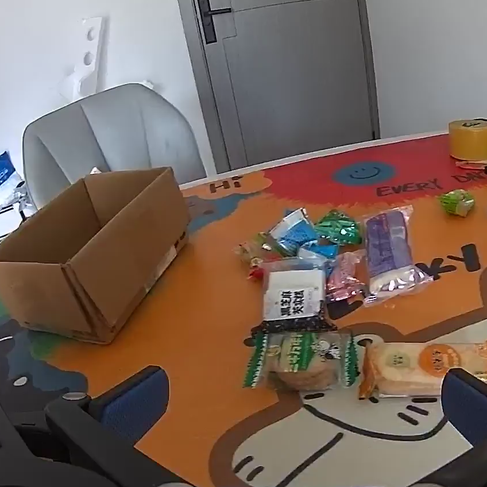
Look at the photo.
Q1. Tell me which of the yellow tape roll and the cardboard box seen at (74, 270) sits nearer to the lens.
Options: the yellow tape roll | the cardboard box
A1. the cardboard box

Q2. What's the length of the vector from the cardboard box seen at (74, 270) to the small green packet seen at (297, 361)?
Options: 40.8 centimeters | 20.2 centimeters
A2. 20.2 centimeters

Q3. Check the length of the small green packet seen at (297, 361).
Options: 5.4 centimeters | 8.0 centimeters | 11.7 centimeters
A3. 8.0 centimeters

